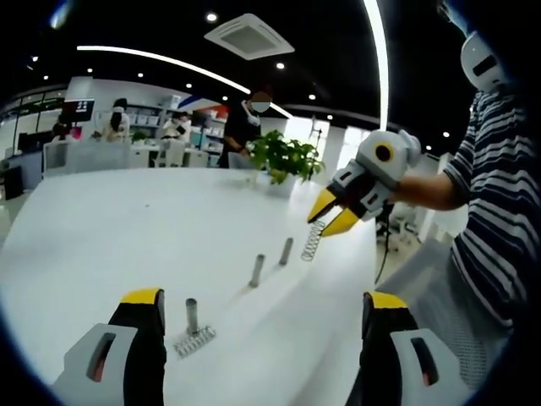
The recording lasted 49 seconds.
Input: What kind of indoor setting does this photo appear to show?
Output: An office or lab
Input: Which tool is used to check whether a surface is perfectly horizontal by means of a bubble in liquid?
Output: A spirit level
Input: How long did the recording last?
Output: 49 seconds
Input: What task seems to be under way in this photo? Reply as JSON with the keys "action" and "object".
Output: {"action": "picking up or placing", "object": "coil spring"}
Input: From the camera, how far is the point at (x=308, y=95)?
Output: 3816 millimetres, roughly.
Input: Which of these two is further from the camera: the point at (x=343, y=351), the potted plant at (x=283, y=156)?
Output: The potted plant at (x=283, y=156) is the more distant one.
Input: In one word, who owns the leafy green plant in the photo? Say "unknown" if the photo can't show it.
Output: Unknown
